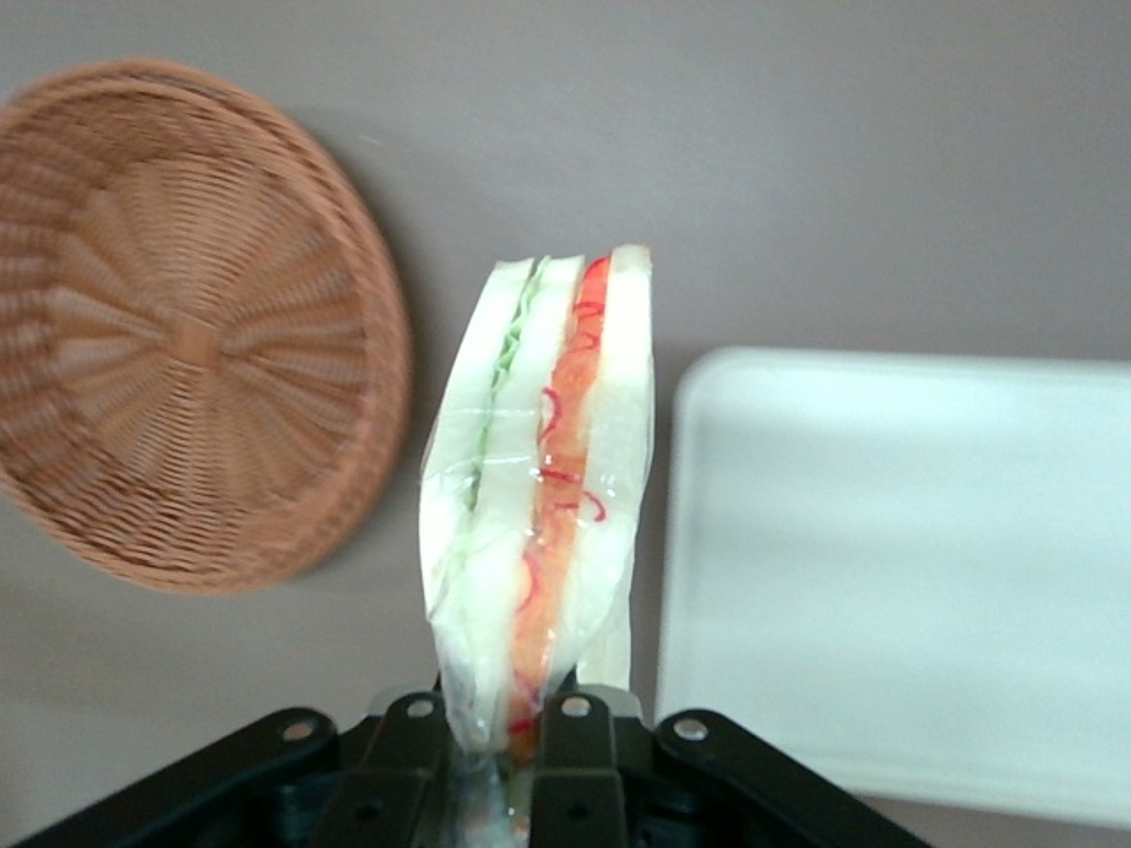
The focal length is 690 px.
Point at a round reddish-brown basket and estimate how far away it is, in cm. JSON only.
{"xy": [205, 357], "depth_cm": 41.5}
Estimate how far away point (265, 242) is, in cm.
39.4
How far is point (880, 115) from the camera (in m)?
0.351
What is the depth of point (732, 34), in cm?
35.3
